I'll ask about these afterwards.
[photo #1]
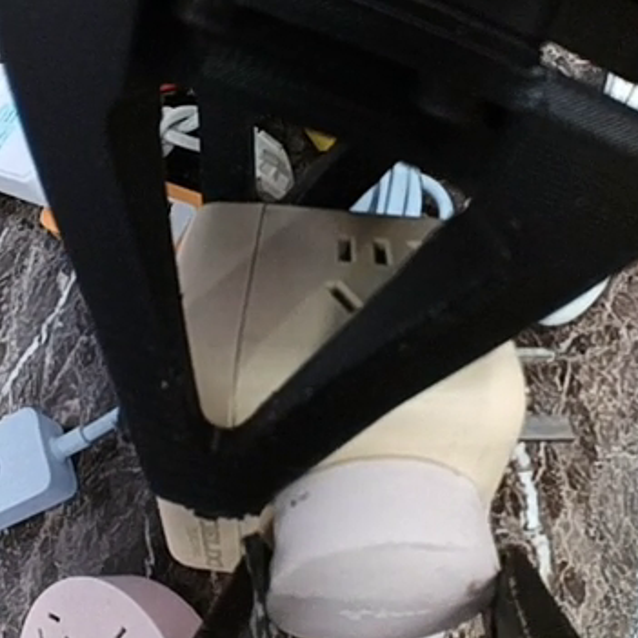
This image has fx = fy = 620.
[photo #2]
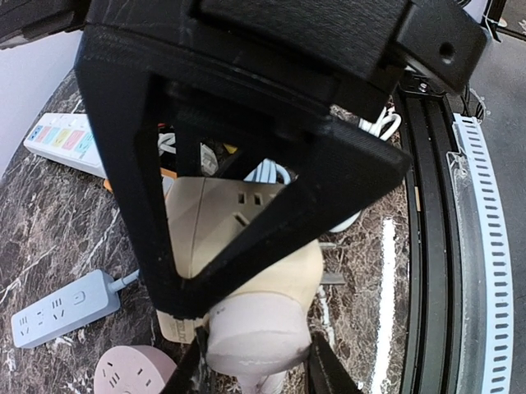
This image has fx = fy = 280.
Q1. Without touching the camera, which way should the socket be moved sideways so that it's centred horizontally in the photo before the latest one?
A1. right

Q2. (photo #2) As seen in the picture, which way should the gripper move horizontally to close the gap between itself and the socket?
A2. left

